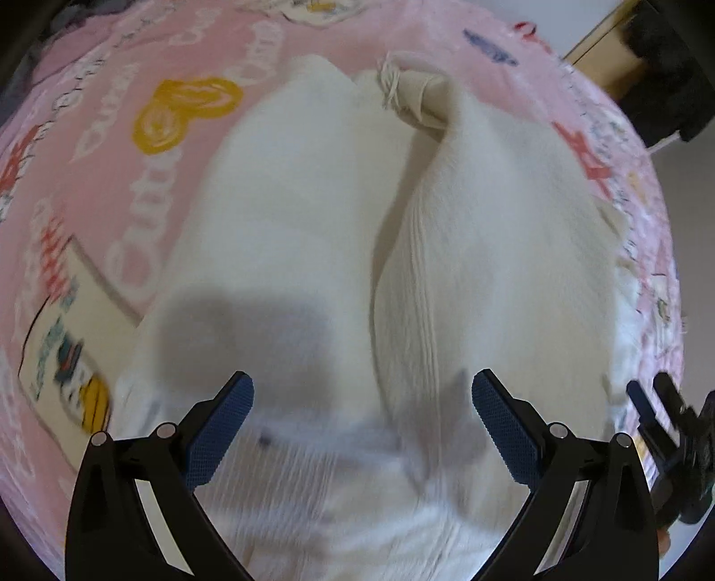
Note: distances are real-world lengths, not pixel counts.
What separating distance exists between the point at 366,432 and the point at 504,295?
11.6 cm

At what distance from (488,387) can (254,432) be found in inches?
4.68

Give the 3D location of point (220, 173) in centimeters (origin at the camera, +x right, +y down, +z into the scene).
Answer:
(-7.7, -7.0, 13.0)

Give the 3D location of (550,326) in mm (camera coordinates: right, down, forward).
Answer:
(147, 21, 177)

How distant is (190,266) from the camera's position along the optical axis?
0.12 m

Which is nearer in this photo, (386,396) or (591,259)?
(386,396)

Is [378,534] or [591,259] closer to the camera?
[378,534]

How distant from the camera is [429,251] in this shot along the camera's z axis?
0.14 meters

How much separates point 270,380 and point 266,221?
8.3 cm

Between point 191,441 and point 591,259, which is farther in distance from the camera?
point 591,259

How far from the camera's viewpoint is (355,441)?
13.7cm

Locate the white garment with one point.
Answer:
[313, 250]

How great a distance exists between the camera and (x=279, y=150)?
14.3 centimetres

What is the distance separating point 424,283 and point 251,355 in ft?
0.31

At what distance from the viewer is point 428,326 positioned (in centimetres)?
13.5

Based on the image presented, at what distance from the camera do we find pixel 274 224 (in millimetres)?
140

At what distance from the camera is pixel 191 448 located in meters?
0.06

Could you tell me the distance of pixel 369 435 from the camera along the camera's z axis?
139 millimetres
